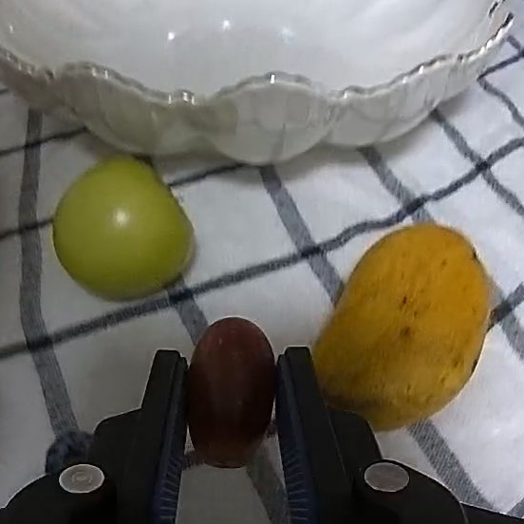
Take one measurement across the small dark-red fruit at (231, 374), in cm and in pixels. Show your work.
True size ≈ 3.3 cm
Edges: (231, 317), (231, 468)
Apparent size = 468 - 317 = 151 px
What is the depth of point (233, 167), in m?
0.266
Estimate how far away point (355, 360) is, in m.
0.160
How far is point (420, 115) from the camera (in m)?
0.228
